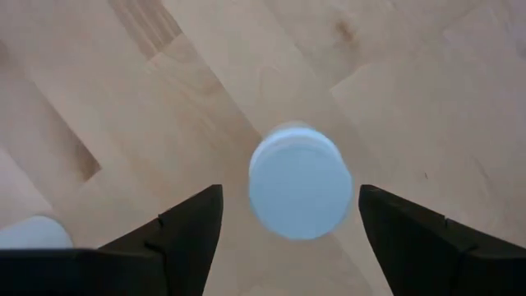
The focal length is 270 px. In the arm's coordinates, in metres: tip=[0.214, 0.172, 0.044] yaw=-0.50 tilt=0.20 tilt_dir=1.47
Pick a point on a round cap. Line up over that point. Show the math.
Round cap: pixel (300, 181)
Spot straight below the gripper: (289, 194)
Offset right in the picture ≈ 0.003 m
Offset up in the picture ≈ 0.011 m
Picture right, in the arm's axes = (cos(yaw), sin(yaw)) = (cos(-0.50), sin(-0.50)) = (0.878, -0.479)
Picture up, in the arm's axes = (-sin(yaw), cos(yaw)) = (0.479, 0.878)
Move = offset right × picture right + offset up × picture up = 0.003 × (0.878, -0.479) + 0.011 × (0.479, 0.878) = (0.008, 0.008) m
Goal = tip + move = (0.214, 0.172) + (0.008, 0.008) = (0.222, 0.180) m
Distance to move = √(0.008² + 0.008²) = 0.011 m
Lined up before moving (within 0.02 m)? 0.011 < 0.02, so yes
